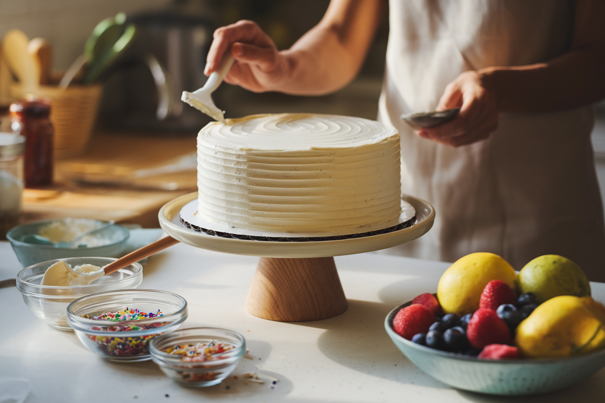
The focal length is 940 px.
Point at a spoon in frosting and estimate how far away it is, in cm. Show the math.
Location: (96, 272)
Opposite edges: (41, 283), (177, 242)
Apparent size = √((177 - 41)² + (283 - 242)²) = 142 px
Real size ≈ 15.3 cm
Distance = focal length · real size / apparent size = 940 · 15.3 / 142 = 101.3 cm
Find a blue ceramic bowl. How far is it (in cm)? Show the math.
Location: (55, 253)
Opposite edges: (12, 245), (127, 240)
Apparent size = √((127 - 12)² + (245 - 240)²) = 115 px
Real size ≈ 13.8 cm
Distance = focal length · real size / apparent size = 940 · 13.8 / 115 = 112.8 cm
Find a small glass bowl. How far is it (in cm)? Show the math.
Location: (65, 296)
Opposite edges: (23, 298), (142, 271)
Apparent size = √((142 - 23)² + (298 - 271)²) = 122 px
Real size ≈ 12.6 cm
Distance = focal length · real size / apparent size = 940 · 12.6 / 122 = 97.1 cm
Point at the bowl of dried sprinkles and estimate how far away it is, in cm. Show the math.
Location: (125, 320)
Opposite edges: (73, 328), (185, 312)
Apparent size = √((185 - 73)² + (328 - 312)²) = 113 px
Real size ≈ 10.9 cm
Distance = focal length · real size / apparent size = 940 · 10.9 / 113 = 90.7 cm
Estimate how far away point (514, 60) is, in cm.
132.3
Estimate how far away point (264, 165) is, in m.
0.95
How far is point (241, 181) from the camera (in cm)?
96.7
